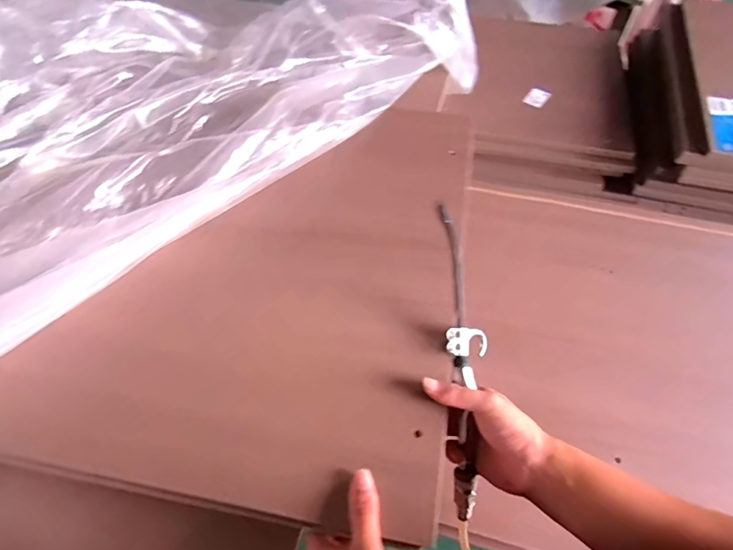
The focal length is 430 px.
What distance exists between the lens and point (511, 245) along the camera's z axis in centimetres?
73.8

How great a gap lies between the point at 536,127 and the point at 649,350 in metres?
0.709

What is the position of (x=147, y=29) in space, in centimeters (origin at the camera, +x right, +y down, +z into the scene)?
(-36.2, -40.6, 71.4)

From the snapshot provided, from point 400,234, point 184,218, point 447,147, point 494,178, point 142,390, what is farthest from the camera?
point 494,178

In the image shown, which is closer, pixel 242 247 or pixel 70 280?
pixel 70 280

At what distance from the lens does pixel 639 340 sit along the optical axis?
0.663 meters

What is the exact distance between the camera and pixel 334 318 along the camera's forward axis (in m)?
0.489

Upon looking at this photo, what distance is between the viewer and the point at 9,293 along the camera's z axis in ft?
1.400

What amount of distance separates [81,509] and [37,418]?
0.316 feet

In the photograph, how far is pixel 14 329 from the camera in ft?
1.392

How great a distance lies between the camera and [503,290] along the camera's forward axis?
2.340 feet

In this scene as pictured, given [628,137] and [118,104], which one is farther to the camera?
[628,137]

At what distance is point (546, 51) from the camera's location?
1194mm

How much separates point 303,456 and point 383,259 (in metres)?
0.240

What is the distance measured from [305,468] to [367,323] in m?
0.158

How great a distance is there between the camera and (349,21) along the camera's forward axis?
0.714m

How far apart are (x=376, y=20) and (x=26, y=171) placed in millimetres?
564

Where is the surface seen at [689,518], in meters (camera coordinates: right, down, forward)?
(0.256, 0.193, 0.344)

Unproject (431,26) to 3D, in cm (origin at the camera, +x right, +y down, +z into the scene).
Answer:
(11.5, -44.1, 76.9)

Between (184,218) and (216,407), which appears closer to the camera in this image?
(216,407)

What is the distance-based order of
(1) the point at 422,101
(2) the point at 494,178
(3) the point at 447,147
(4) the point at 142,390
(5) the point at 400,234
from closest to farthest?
(4) the point at 142,390, (5) the point at 400,234, (3) the point at 447,147, (1) the point at 422,101, (2) the point at 494,178

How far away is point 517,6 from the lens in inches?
68.95

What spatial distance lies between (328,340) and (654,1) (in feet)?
6.297
